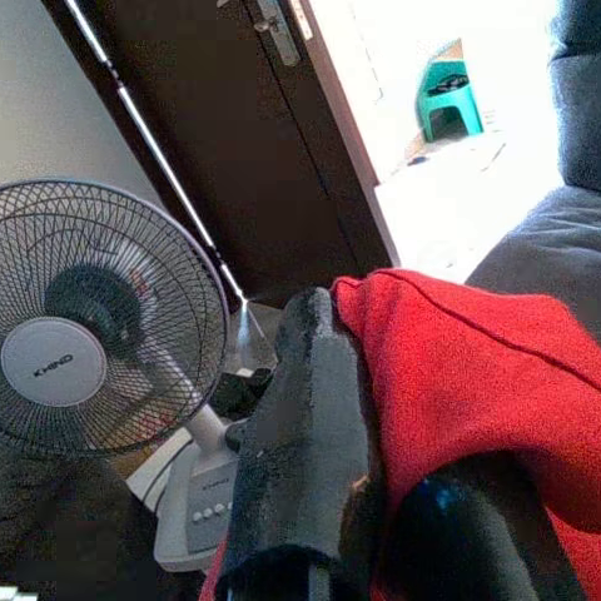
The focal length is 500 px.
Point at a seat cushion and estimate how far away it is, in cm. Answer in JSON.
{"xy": [587, 249], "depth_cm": 60.4}
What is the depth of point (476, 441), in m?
0.054
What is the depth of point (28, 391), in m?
0.523
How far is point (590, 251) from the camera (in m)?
0.601
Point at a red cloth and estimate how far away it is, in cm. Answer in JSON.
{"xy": [478, 372], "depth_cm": 6.0}
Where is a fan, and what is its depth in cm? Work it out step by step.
Position in the image: (69, 309)
Edge pixels: (35, 453), (177, 226)
Apparent size = sqrt((177 - 35)^2 + (453 - 226)^2) = 268 px
Actual size ≈ 31.9 cm
Distance from the camera = focal length * actual size / apparent size = 500 * 31.9 / 268 = 59.5 cm
